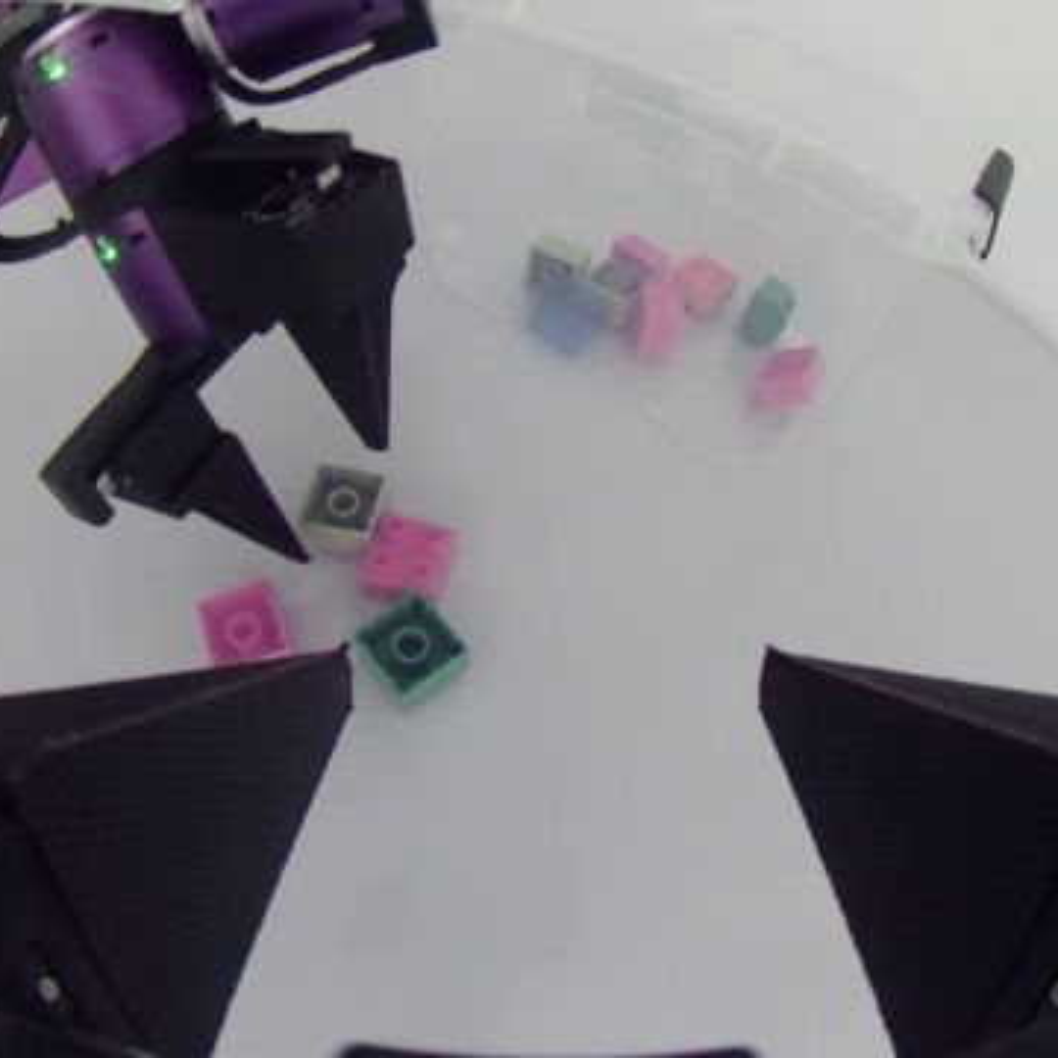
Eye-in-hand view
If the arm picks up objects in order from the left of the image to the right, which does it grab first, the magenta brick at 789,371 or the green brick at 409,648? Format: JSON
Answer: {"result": "the green brick"}
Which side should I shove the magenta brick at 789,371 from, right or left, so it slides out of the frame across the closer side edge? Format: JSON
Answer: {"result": "left"}
